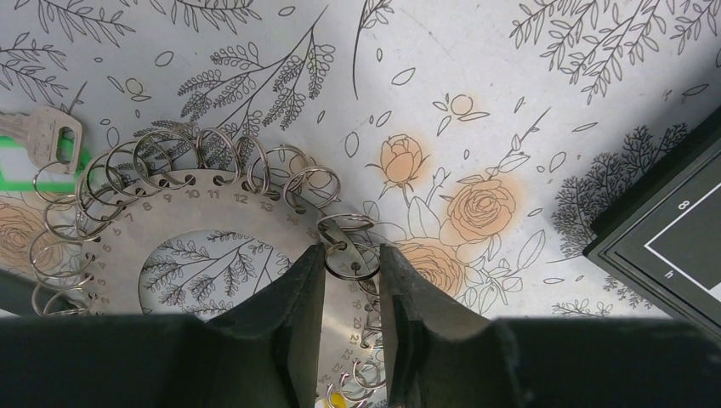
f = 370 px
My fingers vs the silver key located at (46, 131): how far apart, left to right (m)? Left by 0.120 meters.
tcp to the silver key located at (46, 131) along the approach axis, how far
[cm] Approximately 3.1 centimeters.
